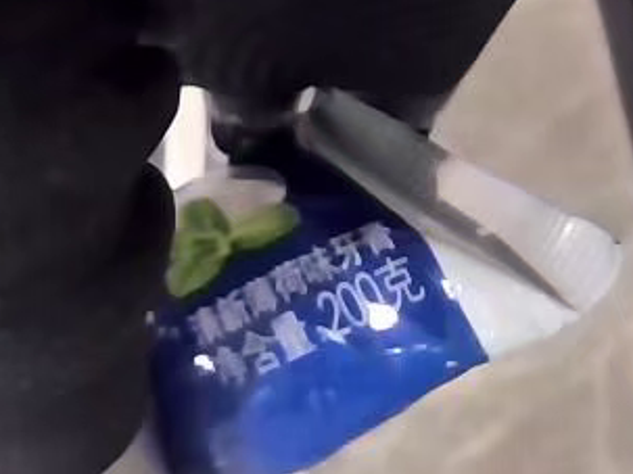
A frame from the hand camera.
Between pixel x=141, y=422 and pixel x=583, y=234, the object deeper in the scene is pixel x=583, y=234.
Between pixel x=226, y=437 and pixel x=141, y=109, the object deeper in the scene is pixel x=226, y=437.
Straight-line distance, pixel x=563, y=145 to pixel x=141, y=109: 199 mm.
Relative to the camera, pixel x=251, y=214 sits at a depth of 94 mm.
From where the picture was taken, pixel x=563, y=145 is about 230 mm away.
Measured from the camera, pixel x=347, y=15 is 78 mm away.
